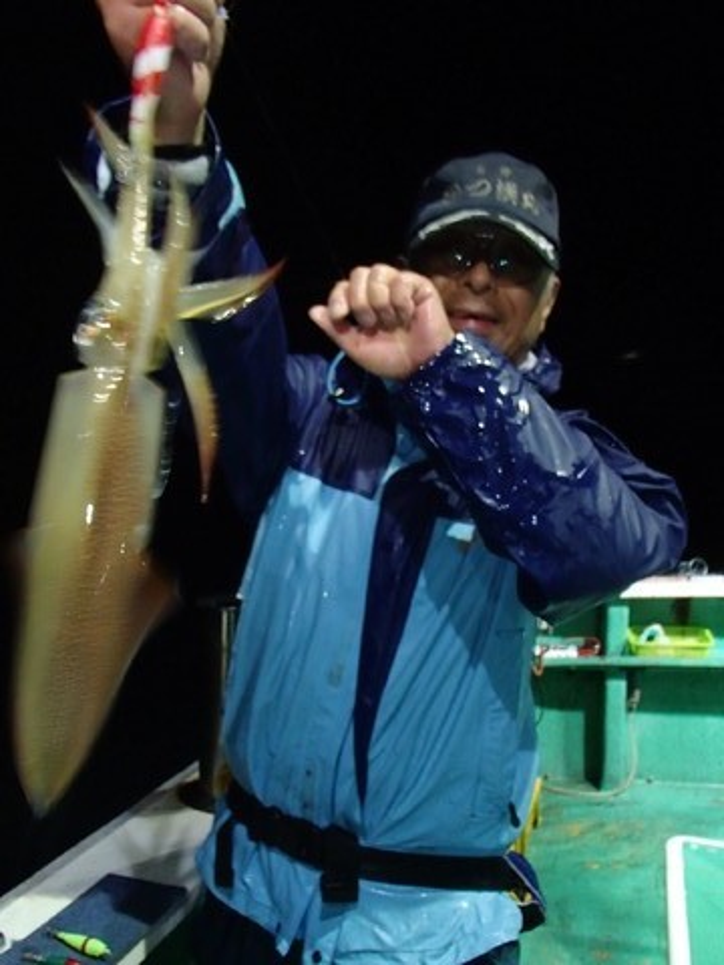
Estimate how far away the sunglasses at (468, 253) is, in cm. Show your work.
Edges: (409, 252), (550, 270)
Real size: about 17.8 cm
Apparent size = sqrt((550 - 409)^2 + (270 - 252)^2) = 142 px
Focal length: about 780 px
Distance = focal length * real size / apparent size = 780 * 17.8 / 142 = 97.8 cm
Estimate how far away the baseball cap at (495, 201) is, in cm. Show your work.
Edges: (411, 219), (559, 218)
Real size: about 18.2 cm
Apparent size = sqrt((559 - 411)^2 + (219 - 218)^2) = 148 px
Distance = focal length * real size / apparent size = 780 * 18.2 / 148 = 95.9 cm
